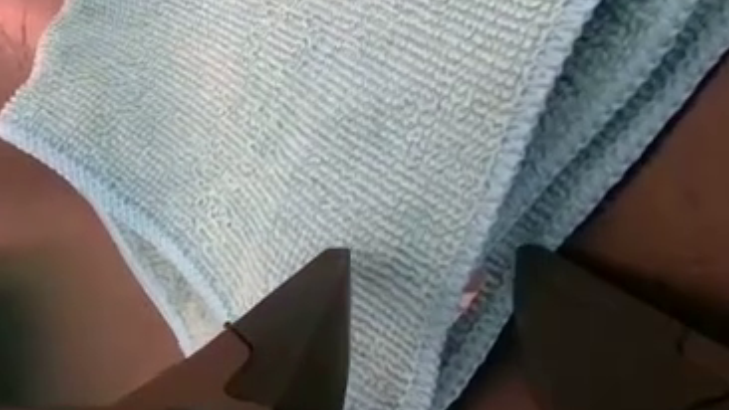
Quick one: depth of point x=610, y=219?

I'd say 10.5 centimetres.

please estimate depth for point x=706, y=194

About 9.6 centimetres.

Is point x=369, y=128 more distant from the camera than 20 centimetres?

No

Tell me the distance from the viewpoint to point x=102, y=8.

17.8 centimetres, roughly.

